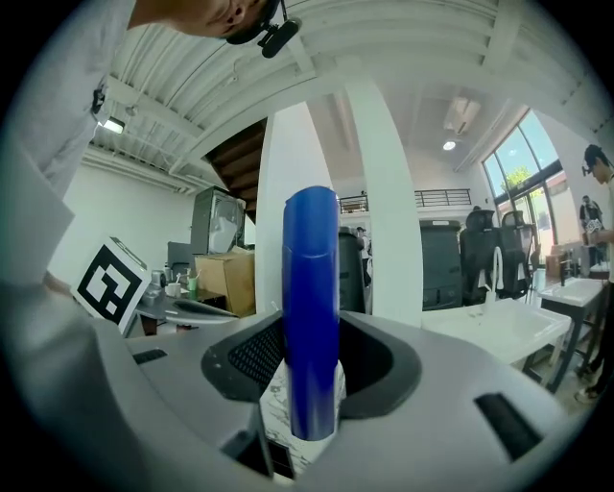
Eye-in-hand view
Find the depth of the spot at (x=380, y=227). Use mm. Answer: 575
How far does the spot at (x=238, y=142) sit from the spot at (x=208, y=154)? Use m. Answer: 0.666
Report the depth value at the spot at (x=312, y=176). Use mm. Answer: 2181
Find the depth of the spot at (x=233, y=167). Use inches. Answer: 79.0
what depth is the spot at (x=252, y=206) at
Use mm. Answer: 2486
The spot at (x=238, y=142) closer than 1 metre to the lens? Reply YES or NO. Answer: NO.
